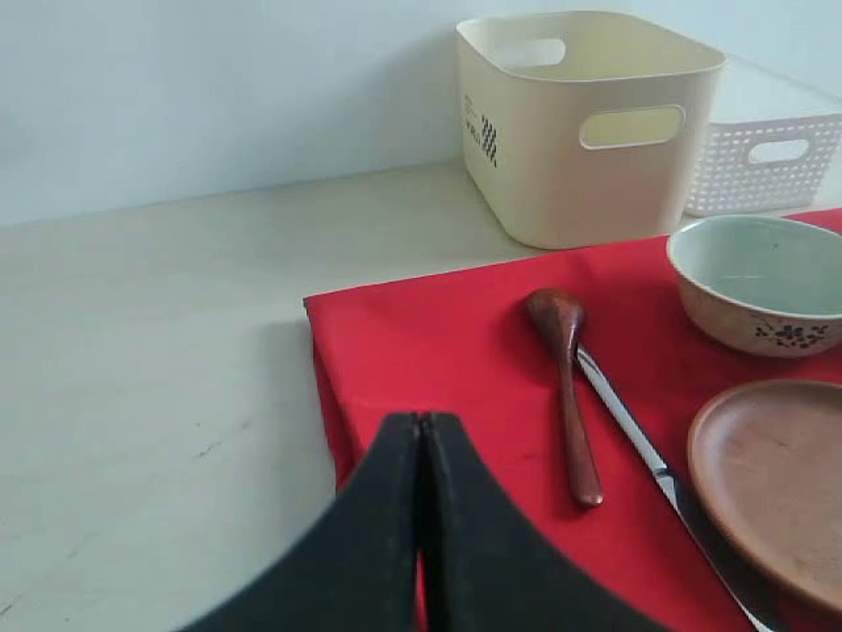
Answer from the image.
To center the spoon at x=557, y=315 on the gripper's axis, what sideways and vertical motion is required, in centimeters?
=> The alignment correction needed for the spoon at x=557, y=315 in the tool frame is 9 cm right and 9 cm down.
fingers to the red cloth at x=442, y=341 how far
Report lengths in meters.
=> 0.30 m, roughly.
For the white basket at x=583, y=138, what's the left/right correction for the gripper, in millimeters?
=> 121 mm right.
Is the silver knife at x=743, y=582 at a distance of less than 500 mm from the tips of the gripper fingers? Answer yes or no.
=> yes
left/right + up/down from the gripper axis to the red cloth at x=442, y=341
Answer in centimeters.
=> Move the gripper 1 cm right and 11 cm down.
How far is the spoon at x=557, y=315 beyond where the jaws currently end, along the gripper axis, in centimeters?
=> Around 29 cm to go.
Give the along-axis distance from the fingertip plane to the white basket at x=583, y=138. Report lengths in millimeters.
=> About 390 mm, forward only.
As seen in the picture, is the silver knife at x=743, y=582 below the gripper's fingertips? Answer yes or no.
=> Yes.
